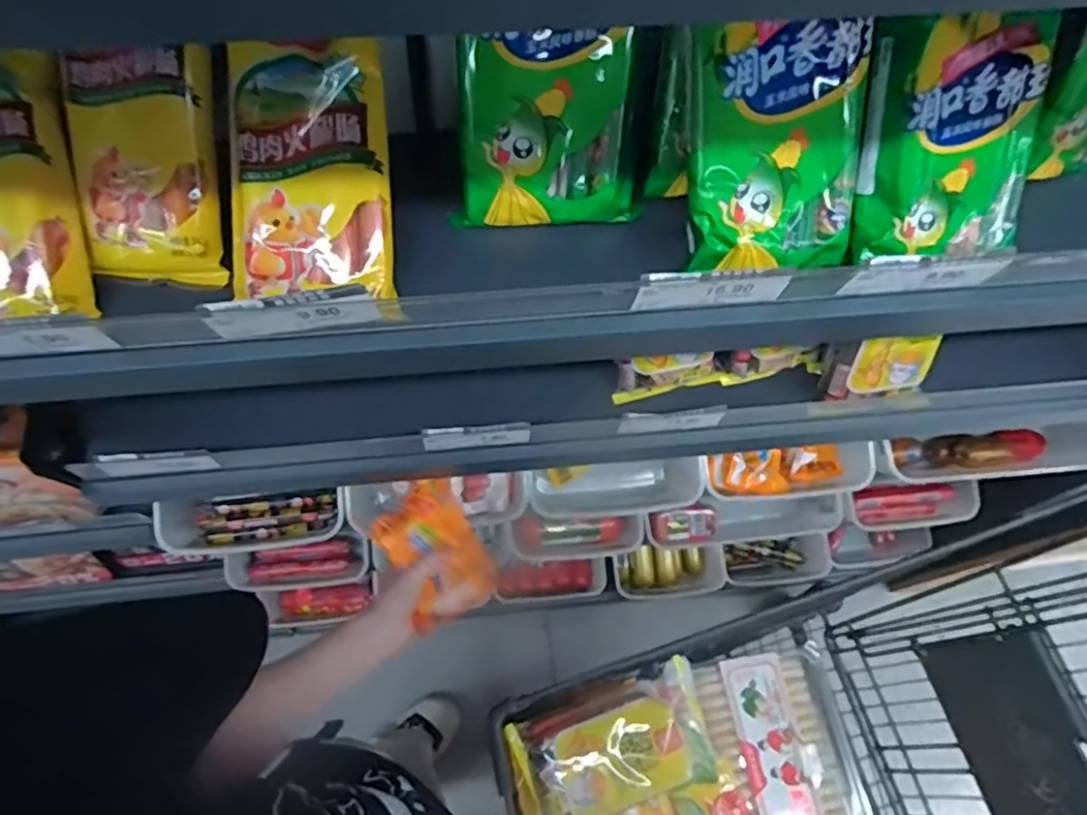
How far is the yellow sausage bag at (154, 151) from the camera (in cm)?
40.6
